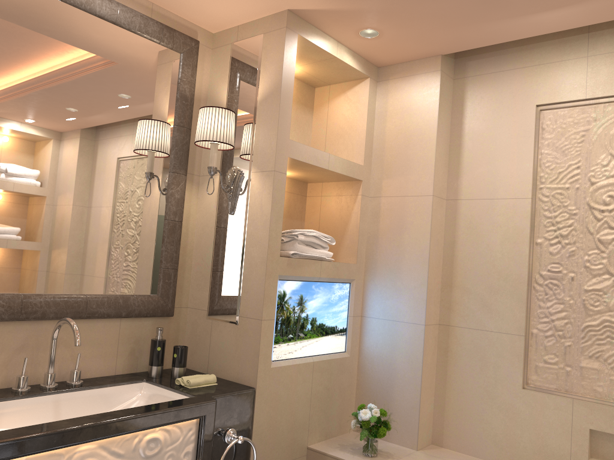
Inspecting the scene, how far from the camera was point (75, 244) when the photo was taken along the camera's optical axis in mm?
2098

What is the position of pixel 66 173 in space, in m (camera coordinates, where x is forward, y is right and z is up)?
(2.06, -0.93, 0.22)

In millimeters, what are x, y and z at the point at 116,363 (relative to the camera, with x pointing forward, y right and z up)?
(2266, -814, -571)

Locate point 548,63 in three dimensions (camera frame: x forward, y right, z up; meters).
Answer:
(2.50, 1.13, 0.78)

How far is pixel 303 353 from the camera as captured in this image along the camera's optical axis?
8.18 feet

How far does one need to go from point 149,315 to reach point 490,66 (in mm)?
2046

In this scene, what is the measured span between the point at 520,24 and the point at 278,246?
1427mm

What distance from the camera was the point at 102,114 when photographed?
7.15ft

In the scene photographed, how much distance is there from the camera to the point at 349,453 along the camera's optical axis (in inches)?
96.4

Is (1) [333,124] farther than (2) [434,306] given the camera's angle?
Yes

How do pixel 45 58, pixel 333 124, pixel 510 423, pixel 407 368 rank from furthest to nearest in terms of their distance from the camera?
pixel 333 124, pixel 407 368, pixel 510 423, pixel 45 58

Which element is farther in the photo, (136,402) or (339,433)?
(339,433)

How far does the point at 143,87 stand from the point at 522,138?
177 cm

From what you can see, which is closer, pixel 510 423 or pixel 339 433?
pixel 510 423

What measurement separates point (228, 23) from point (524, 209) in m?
1.66

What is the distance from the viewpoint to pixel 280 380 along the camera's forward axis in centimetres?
234

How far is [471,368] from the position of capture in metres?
2.58

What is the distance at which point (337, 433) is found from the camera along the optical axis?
8.79ft

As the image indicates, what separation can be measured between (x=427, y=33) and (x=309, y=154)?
2.58 ft

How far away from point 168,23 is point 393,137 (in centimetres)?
124

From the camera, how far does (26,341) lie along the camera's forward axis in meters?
1.98

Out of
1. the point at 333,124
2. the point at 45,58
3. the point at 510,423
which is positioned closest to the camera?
the point at 45,58

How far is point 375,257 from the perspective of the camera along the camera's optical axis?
2.81 metres
